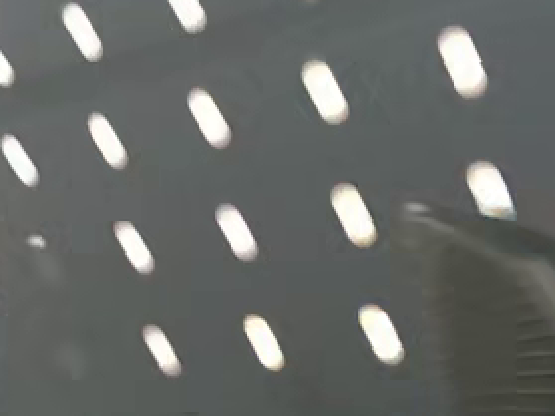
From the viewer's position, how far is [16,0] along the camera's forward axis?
6.42 inches

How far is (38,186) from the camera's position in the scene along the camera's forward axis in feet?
0.565

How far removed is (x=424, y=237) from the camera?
108 mm

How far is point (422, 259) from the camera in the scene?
0.358 feet

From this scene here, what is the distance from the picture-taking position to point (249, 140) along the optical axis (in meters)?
0.161

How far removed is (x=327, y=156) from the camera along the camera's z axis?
15.9cm
